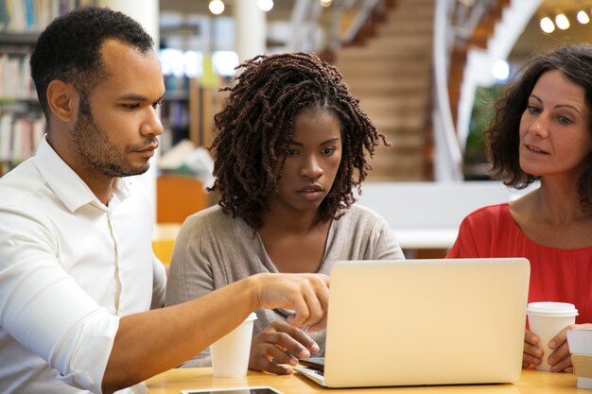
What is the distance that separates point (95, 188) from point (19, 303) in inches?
14.6

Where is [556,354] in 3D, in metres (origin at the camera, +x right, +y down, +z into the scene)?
(0.52, 0.31, 1.71)

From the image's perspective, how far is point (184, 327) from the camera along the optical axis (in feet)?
4.66

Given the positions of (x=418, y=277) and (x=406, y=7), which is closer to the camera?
(x=418, y=277)

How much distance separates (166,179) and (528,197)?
4560mm

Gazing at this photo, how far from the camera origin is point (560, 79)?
2.22 meters

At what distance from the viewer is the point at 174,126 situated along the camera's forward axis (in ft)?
35.0

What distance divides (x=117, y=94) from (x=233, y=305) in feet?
1.55

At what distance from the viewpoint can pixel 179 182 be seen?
6.56 metres

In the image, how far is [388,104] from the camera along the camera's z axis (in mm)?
10039

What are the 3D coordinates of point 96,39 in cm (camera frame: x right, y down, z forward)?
(-38, -30, 164)

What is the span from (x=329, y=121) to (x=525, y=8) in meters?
9.14

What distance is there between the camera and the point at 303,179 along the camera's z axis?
196 centimetres

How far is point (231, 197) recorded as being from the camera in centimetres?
210

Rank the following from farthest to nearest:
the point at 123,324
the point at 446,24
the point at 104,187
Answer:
the point at 446,24, the point at 104,187, the point at 123,324

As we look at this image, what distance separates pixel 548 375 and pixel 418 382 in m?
0.33

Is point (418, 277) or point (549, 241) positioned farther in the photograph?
point (549, 241)

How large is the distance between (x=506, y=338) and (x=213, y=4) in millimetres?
8003

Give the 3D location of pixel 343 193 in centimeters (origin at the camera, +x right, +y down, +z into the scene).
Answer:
(12, -1, 215)

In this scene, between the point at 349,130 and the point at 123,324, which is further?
the point at 349,130

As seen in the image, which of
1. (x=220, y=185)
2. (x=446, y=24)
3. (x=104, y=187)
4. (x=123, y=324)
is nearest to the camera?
(x=123, y=324)

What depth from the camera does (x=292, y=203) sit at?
1.99m

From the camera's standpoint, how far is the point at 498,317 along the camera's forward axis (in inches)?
60.1
